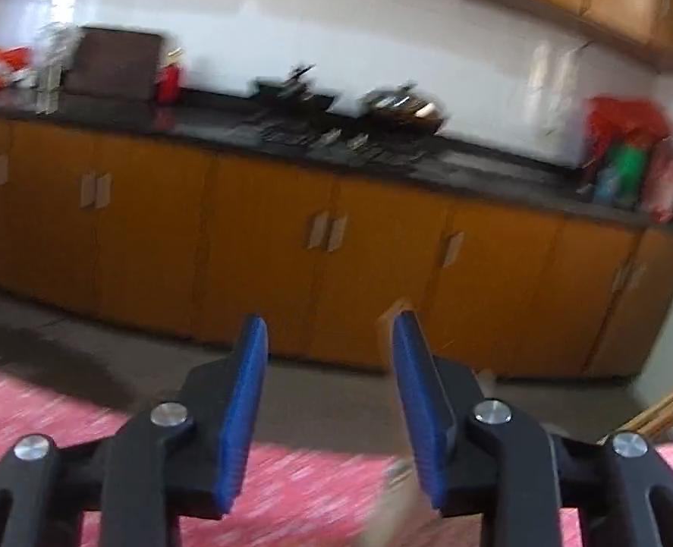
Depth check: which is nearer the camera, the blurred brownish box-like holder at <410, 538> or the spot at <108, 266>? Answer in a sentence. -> For the blurred brownish box-like holder at <410, 538> versus the spot at <108, 266>, closer to the camera is the blurred brownish box-like holder at <410, 538>.
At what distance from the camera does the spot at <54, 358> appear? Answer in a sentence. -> From where the picture was taken, the spot at <54, 358> is about 1.32 meters away.
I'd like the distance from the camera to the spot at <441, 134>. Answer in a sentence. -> Relative to the camera, the spot at <441, 134> sits at a depth of 1.88 meters.
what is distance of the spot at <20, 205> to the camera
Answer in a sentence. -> From the look of it, the spot at <20, 205> is 1.33 meters from the camera.
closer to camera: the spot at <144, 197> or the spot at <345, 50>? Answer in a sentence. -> Looking at the spot at <144, 197> and the spot at <345, 50>, what sits nearer the lens is the spot at <144, 197>.
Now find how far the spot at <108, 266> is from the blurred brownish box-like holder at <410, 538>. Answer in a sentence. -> distance from the blurred brownish box-like holder at <410, 538> to the spot at <108, 266> is roughly 1.41 meters
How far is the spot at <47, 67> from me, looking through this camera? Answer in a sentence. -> The camera is separated from the spot at <47, 67> by 1.55 meters.
